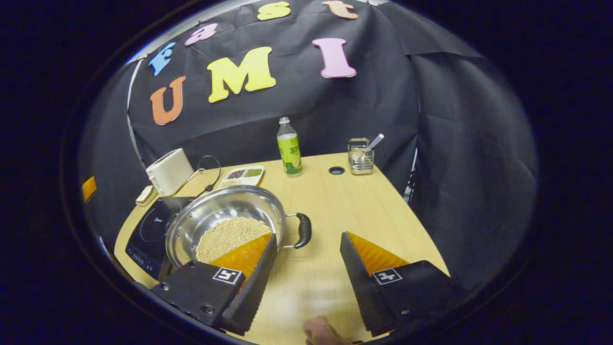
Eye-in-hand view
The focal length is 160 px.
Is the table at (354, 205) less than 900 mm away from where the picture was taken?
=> yep
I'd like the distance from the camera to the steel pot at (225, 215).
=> 333 mm
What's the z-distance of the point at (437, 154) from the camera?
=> 536 mm
